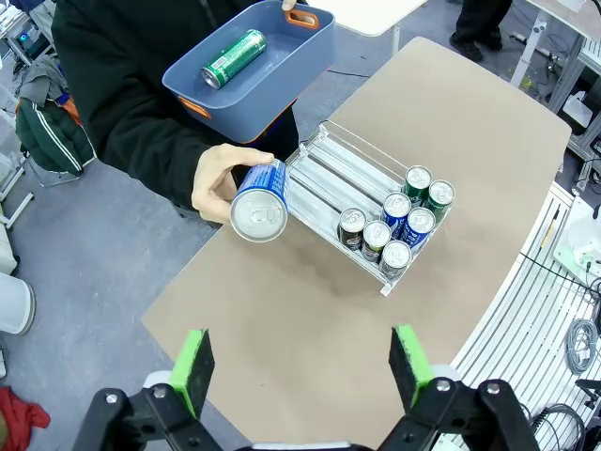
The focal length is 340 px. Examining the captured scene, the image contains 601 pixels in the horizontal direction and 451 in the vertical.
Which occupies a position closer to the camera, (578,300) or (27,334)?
(578,300)

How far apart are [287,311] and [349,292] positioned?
13.7 centimetres

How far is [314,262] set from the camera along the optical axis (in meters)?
0.731

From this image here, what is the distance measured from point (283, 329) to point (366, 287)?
7.76 inches

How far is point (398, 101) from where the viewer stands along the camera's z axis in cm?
86.0

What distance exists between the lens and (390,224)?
0.636m

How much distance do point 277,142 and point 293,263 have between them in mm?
381

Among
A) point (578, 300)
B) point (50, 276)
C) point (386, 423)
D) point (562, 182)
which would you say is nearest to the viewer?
point (386, 423)

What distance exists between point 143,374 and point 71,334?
1.906 ft

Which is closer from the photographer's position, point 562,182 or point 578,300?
point 578,300

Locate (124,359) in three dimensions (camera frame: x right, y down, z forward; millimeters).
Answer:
(-960, 710, 1557)

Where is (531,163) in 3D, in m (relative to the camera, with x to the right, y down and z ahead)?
(0.613, -0.173, 0.746)

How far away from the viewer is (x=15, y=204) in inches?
82.33

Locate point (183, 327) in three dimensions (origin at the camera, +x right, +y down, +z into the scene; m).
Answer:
(-0.269, 0.226, 0.713)

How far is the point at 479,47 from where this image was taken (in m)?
2.098

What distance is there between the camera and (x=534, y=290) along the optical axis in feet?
2.469

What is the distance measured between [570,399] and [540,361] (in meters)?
0.173

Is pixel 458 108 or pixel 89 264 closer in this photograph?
pixel 458 108

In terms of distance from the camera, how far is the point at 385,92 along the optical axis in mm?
877

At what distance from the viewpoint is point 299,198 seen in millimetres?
786

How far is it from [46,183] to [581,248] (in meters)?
3.119

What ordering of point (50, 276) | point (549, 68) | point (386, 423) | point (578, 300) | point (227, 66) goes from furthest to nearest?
point (549, 68)
point (50, 276)
point (578, 300)
point (386, 423)
point (227, 66)

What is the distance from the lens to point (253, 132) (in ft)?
1.729
